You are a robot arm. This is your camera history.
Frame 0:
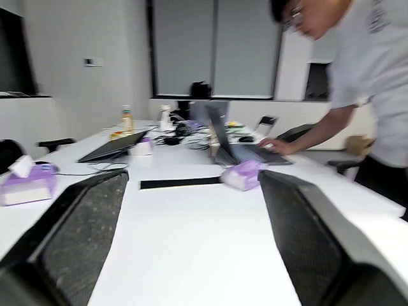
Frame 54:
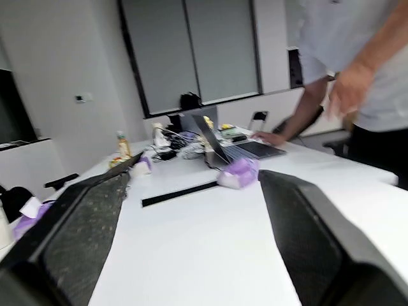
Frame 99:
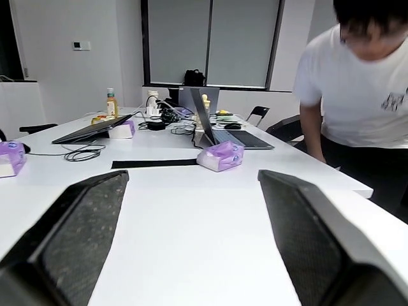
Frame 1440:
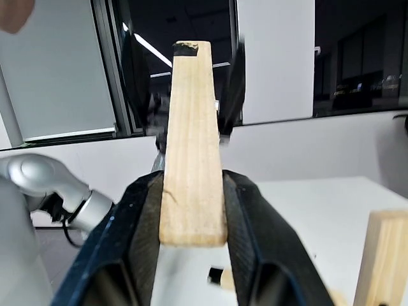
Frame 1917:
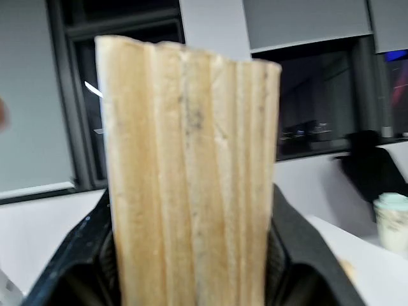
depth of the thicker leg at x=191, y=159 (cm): 6.0
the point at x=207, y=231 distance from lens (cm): 6.0
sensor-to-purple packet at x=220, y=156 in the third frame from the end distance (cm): 55.6
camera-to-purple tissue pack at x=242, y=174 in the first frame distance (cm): 56.6
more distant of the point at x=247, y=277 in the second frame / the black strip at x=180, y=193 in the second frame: black strip at x=180, y=193 in the second frame
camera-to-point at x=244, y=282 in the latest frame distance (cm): 6.4
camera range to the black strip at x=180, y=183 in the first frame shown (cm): 60.4
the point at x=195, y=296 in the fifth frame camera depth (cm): 6.2
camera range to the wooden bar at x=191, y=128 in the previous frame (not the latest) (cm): 11.6
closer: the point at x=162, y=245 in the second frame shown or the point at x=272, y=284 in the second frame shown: point at x=272, y=284 in the second frame shown
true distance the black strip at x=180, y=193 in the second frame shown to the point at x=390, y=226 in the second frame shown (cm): 49.4
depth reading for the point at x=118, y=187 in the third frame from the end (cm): 9.1
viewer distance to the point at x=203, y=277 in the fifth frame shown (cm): 6.2
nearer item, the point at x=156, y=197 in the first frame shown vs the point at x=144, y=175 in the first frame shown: point at x=156, y=197 in the first frame shown
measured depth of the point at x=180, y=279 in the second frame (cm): 31.6
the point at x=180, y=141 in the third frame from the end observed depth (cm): 85.1
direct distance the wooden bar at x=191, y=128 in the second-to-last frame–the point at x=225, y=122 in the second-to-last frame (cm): 5.1
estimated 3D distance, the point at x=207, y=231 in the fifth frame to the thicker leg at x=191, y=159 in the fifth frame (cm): 2.3
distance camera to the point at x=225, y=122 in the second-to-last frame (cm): 15.8
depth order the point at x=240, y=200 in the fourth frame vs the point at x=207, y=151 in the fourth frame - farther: point at x=207, y=151 in the fourth frame
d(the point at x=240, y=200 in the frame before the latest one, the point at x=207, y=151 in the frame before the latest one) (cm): 4.4
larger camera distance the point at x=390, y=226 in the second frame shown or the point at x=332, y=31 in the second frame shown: point at x=332, y=31 in the second frame shown
